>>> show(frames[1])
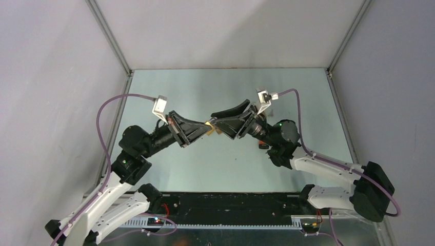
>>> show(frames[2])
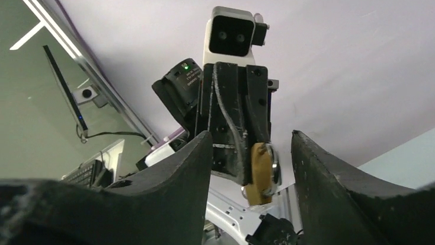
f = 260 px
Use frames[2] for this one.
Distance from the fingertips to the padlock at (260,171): 0.022 metres.
